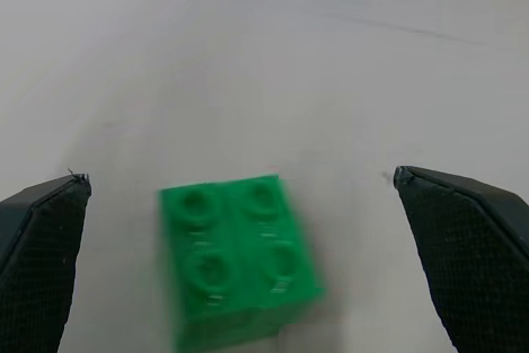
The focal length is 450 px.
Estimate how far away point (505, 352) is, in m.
0.07
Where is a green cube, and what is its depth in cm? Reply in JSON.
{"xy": [234, 259], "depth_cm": 10.2}
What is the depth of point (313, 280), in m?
0.10
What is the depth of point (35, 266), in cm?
7.0
